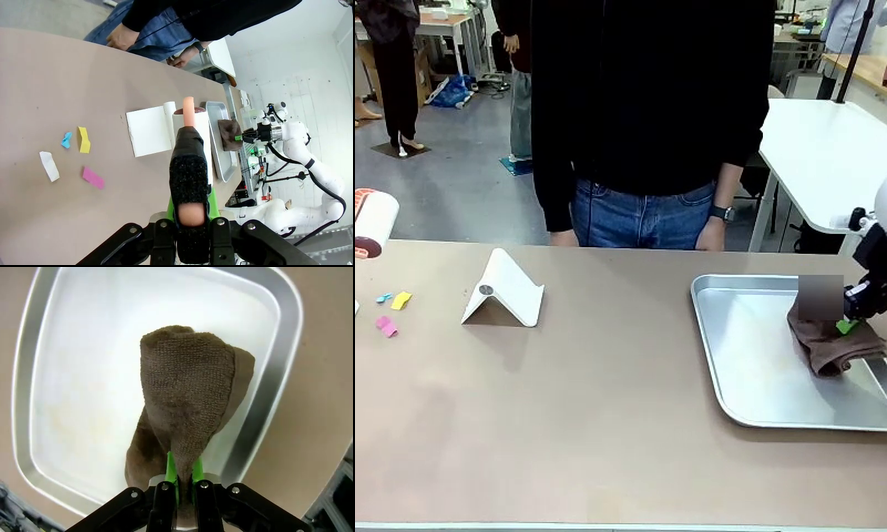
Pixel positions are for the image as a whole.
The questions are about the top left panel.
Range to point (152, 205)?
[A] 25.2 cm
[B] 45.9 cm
B
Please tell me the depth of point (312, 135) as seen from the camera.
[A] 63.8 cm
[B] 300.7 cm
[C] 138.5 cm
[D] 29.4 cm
B
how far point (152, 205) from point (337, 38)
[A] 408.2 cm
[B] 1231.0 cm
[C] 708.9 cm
A
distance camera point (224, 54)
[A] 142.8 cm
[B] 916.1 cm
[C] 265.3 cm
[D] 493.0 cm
A
